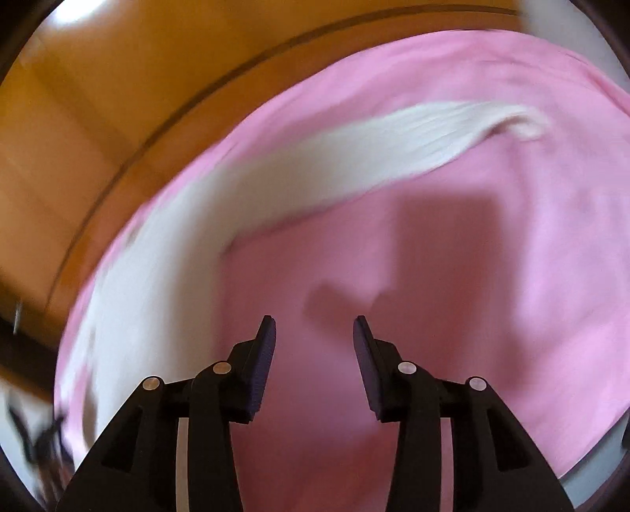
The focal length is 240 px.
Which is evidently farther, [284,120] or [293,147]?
[284,120]

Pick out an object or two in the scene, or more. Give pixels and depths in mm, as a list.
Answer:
- sweater (165, 275): 280 mm

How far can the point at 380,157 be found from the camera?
0.212m

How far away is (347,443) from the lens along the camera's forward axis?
0.111m

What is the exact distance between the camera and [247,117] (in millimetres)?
379

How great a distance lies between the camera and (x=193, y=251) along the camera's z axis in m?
0.270

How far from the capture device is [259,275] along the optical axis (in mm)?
201

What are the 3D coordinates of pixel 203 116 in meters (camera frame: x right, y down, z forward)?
(-0.221, -0.288, 0.373)

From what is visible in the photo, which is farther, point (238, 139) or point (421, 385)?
point (238, 139)

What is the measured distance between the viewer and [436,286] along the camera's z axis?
133 mm

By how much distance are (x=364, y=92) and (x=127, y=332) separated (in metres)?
0.487

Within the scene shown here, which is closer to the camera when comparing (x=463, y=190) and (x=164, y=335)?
(x=463, y=190)

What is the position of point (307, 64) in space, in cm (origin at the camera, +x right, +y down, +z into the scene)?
(-1.9, -37.1, 33.9)

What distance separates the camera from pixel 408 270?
147 millimetres

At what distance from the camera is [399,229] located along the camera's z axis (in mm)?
165

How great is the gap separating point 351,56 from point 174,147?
384 mm

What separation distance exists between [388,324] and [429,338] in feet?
0.084

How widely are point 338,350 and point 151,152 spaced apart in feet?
1.730
